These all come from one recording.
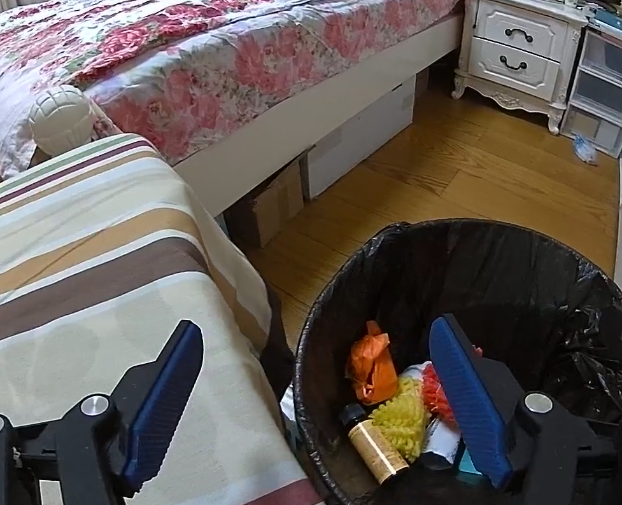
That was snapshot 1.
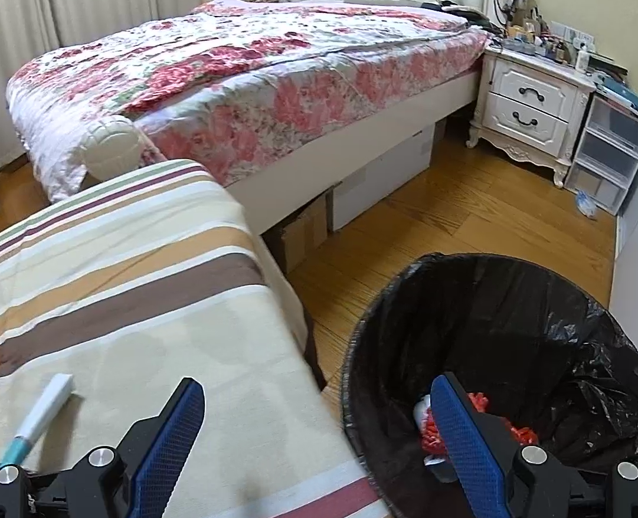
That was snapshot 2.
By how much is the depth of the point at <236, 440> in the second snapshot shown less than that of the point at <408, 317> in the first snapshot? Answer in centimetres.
20.7
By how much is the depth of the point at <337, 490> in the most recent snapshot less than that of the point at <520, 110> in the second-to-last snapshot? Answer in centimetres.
145.9
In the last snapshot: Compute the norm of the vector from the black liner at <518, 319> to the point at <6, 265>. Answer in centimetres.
47.9
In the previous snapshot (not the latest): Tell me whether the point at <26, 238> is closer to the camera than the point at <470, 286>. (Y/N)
Y
